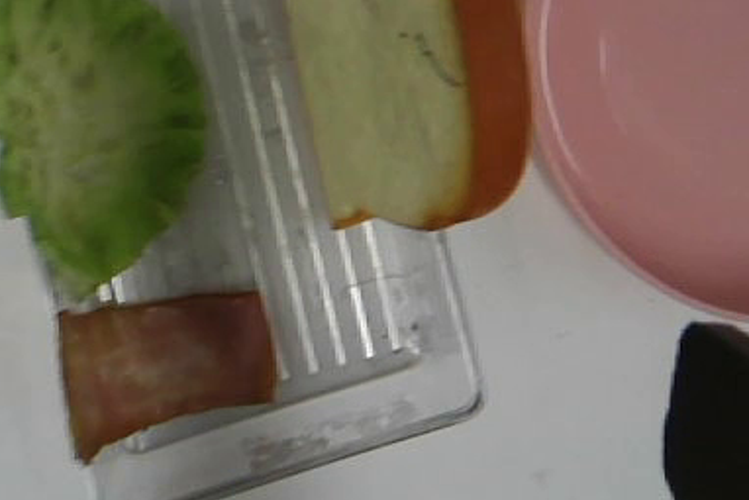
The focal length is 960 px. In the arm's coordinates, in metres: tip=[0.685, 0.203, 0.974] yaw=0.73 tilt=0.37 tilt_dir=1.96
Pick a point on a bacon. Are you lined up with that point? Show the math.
Bacon: at (146, 363)
Where the gripper would land: (179, 216)
Error right in the image ≈ -0.010 m
Error up in the image ≈ -0.054 m
Image right, in the arm's axes = (cos(yaw), sin(yaw)) = (cos(0.73), sin(0.73)) = (0.745, 0.667)
Image up, in the arm's axes = (-sin(yaw), cos(yaw)) = (-0.667, 0.745)
Move = error right × image right + error up × image up = -0.010 × (0.745, 0.667) + (-0.054) × (-0.667, 0.745) = (0.029, -0.047) m
Goal = tip + move = (0.685, 0.203) + (0.029, -0.047) = (0.714, 0.156) m
Distance to move = √(0.029² + (-0.047)²) = 0.055 m
Lined up (within 0.02 m)? 0.055 ≥ 0.02, so no
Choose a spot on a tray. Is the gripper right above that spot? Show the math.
Tray: at (363, 304)
Where the gripper would land: (179, 216)
Error right in the image ≈ 0.072 m
Error up in the image ≈ -0.034 m
Image right, in the arm's axes = (cos(yaw), sin(yaw)) = (cos(0.73), sin(0.73)) = (0.745, 0.667)
Image up, in the arm's axes = (-sin(yaw), cos(yaw)) = (-0.667, 0.745)
Move = error right × image right + error up × image up = 0.072 × (0.745, 0.667) + (-0.034) × (-0.667, 0.745) = (0.076, 0.023) m
Goal = tip + move = (0.685, 0.203) + (0.076, 0.023) = (0.761, 0.226) m
Distance to move = √(0.076² + 0.023²) = 0.079 m
Lined up (within 0.02 m)? 0.079 ≥ 0.02, so no
